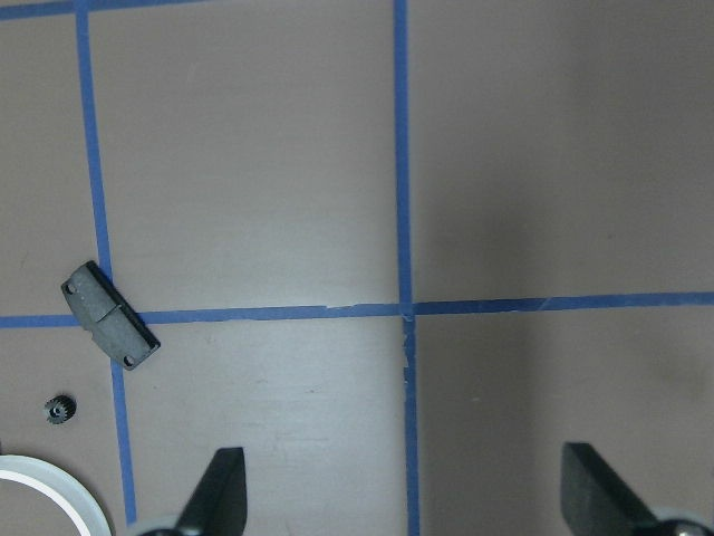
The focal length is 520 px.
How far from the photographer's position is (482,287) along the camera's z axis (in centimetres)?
39.7

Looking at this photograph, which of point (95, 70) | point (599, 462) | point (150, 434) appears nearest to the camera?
point (599, 462)

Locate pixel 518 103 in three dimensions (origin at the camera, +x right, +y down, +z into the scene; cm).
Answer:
(11.5, -12.1, 37.7)

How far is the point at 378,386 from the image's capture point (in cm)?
41.3

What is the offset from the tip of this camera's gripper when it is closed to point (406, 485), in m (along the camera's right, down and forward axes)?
(0.026, 0.118, 0.261)

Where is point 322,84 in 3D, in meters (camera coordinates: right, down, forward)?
(-0.028, -0.138, 0.385)

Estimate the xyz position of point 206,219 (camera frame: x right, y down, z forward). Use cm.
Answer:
(-12.0, -4.0, 40.6)

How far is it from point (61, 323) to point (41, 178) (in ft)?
0.39

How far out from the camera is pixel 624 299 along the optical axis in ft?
1.28

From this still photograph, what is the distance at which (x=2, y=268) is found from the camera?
424mm

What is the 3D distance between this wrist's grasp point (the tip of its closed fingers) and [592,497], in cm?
5.6

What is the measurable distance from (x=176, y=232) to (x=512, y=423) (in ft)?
1.00

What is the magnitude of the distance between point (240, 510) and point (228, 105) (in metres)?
0.32

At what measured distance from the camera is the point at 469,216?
0.39 m

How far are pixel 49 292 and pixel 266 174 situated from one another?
206 mm

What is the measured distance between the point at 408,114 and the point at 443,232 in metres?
0.09

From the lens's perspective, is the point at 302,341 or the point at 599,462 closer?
the point at 599,462

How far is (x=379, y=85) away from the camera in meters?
0.38

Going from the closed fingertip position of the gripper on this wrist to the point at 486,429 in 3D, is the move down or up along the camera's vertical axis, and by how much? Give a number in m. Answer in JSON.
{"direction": "down", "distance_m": 0.069}

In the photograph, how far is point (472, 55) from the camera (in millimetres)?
375

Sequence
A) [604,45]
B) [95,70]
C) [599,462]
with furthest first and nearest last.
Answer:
[95,70] → [604,45] → [599,462]

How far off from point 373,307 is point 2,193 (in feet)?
1.02

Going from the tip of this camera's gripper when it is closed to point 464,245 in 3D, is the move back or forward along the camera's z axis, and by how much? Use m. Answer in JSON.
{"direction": "forward", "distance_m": 0.233}

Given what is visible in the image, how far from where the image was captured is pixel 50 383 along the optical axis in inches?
17.09

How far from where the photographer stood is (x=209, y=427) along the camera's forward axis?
1.406 feet

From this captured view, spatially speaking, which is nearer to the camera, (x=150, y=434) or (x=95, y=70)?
(x=95, y=70)

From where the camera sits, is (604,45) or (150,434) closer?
(604,45)
